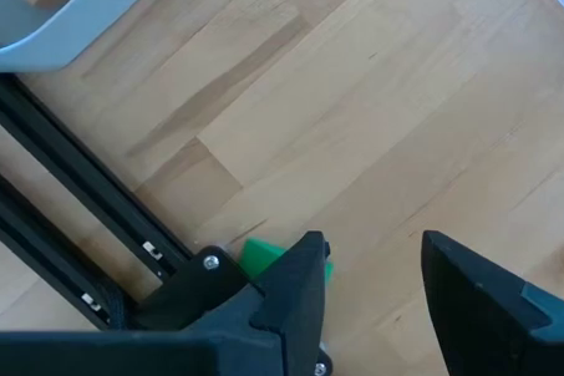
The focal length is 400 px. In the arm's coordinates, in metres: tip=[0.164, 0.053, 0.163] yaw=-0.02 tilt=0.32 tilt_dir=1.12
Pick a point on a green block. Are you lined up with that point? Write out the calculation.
Green block: pixel (262, 253)
Where the gripper would land: (313, 193)
Offset right in the picture ≈ -0.036 m
Offset up in the picture ≈ -0.042 m
Picture right, in the arm's axes = (cos(yaw), sin(yaw)) = (cos(-0.02), sin(-0.02)) = (1.000, -0.020)
Picture up, in the arm's axes = (-sin(yaw), cos(yaw)) = (0.020, 1.000)
Move = offset right · picture right + offset up · picture up = -0.036 · (1.000, -0.020) + (-0.042) · (0.020, 1.000) = (-0.037, -0.041) m
New position = tip + move = (0.164, 0.053) + (-0.037, -0.041) = (0.127, 0.012) m
Length of the move = √((-0.037)² + (-0.041)²) = 0.055 m
Lined up (within 0.02 m)? 0.055 ≥ 0.02, so no
